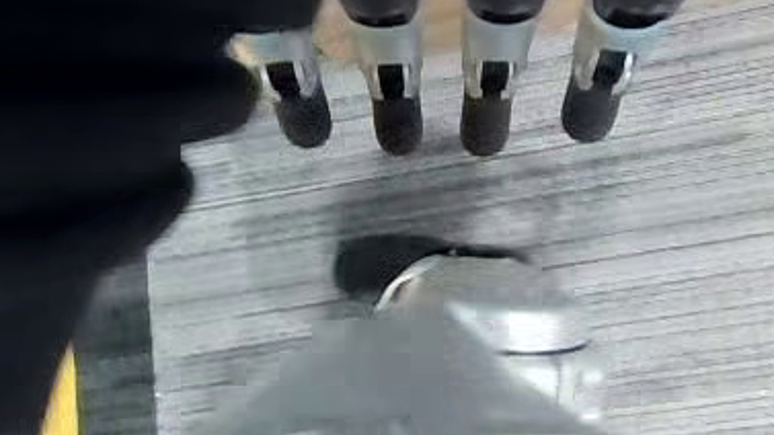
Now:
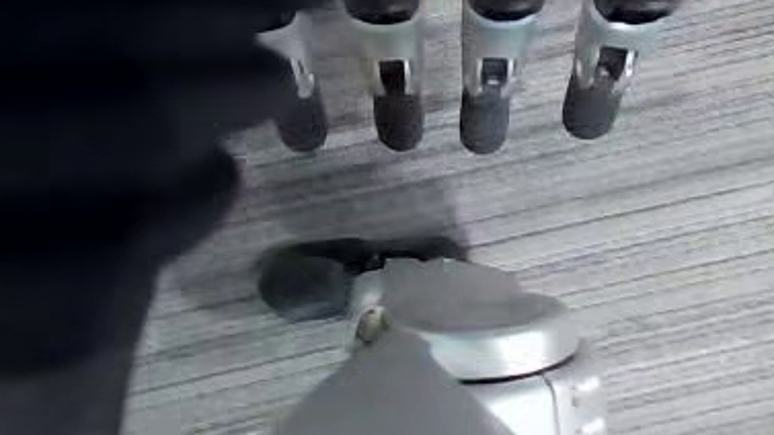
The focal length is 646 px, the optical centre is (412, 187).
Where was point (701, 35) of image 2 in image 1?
[761, 79]
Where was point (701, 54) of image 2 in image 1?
[760, 97]
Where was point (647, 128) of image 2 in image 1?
[705, 165]
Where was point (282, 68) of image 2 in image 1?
on the gripper
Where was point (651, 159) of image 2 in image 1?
[709, 194]
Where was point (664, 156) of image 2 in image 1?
[722, 192]
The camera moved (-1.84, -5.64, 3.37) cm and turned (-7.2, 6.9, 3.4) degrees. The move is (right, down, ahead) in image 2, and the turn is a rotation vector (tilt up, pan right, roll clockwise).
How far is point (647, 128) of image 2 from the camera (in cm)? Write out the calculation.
Match in image 1: (705, 165)
Lens distortion: small
Without the rotation = (705, 165) rotated by (7.2, -6.9, -3.4) degrees = (615, 71)
Shift in y = 71 - 128 = -57 px
Pixels from centre = 71 - 187 = -116 px
Depth = (focal length · move down - pixels from centre · move ahead) / shift = (646 · (-5.64) - (-116) · 3.37) / (-57) = (-3643.44 - (-390.92)) / (-57) = -3252.52 / (-57) = 57.1 cm
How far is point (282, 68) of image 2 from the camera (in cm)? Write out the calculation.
Match in image 1: it moves with the camera, so can't triangulate
Depth ≈ 9.2 cm
